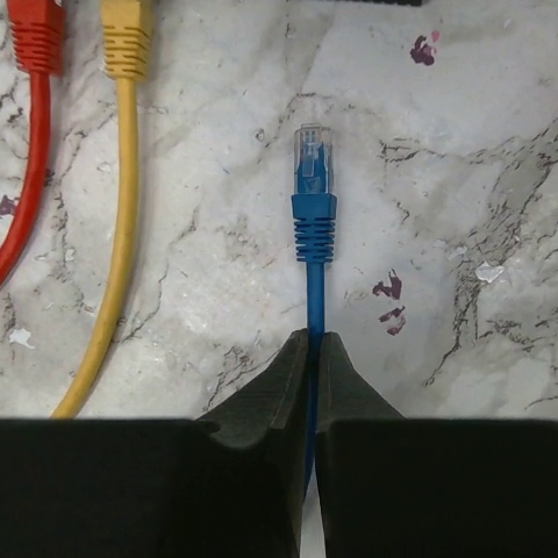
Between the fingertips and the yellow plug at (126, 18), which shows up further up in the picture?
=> the yellow plug at (126, 18)
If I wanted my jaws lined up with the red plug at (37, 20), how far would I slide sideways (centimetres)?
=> left: 8.5
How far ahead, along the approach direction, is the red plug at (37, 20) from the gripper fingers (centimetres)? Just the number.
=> 7.0
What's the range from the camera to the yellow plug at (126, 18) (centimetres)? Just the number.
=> 13.7
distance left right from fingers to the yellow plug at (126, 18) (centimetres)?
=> left: 5.7
